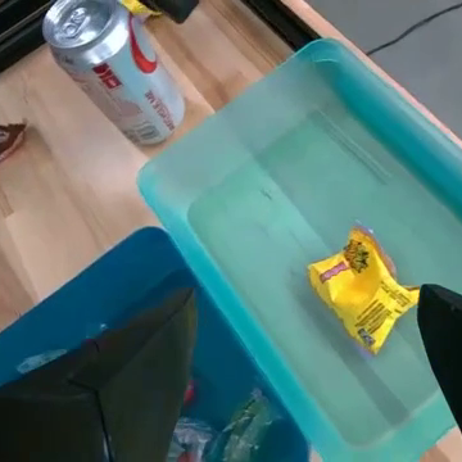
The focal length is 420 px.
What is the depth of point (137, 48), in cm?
29.9
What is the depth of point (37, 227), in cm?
38.3
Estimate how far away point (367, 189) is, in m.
0.339
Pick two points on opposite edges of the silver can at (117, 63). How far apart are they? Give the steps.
Physical size ≈ 6.0 cm
Endpoints: (87, 92), (147, 37)
Size in pixels = √((147 - 87)² + (92 - 37)²) = 81 px
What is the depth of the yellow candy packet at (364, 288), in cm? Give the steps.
Physical size ≈ 6.2 cm
Endpoints: (336, 255), (393, 322)
Size in pixels = √((393 - 336)² + (322 - 255)²) = 88 px
Depth = focal length · physical size / size in pixels = 420 · 6.2 / 88 = 29.6 cm
